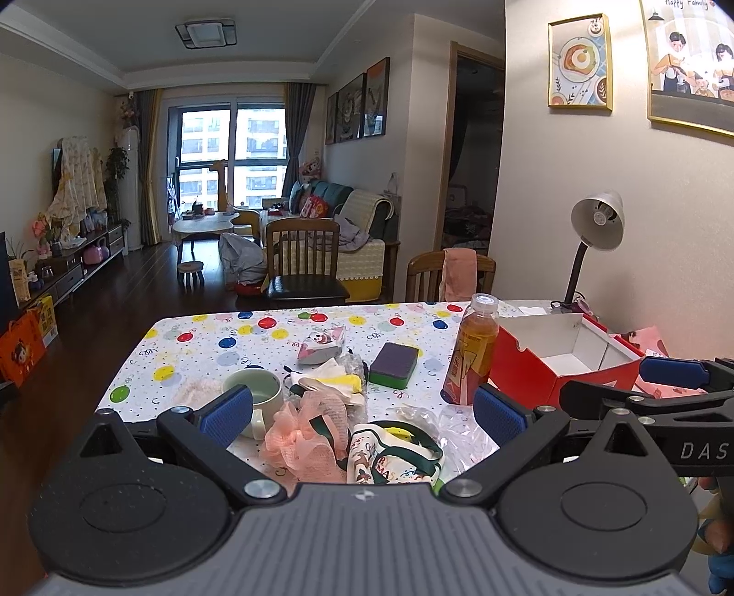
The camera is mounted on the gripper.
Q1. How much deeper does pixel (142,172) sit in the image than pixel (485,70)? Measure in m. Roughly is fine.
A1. 1.3 meters

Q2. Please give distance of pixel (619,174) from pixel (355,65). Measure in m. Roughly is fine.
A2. 3.0 meters

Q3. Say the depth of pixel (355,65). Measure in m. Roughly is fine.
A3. 2.8 meters

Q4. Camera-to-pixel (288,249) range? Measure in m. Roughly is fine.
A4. 2.0 meters

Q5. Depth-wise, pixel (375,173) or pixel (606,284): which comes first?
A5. pixel (606,284)

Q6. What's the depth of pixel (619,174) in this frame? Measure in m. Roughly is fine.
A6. 0.8 meters

